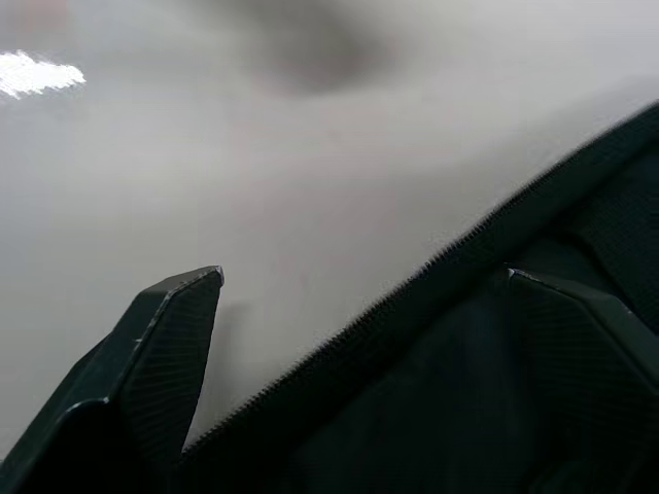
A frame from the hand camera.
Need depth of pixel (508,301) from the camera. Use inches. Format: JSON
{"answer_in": 4.1}
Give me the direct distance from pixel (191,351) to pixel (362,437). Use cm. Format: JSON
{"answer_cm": 4.5}
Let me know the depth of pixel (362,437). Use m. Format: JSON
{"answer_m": 0.095}
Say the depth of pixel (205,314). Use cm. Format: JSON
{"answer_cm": 8.9}
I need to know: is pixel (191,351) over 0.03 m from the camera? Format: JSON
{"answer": true}
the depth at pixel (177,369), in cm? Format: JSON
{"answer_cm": 7.3}
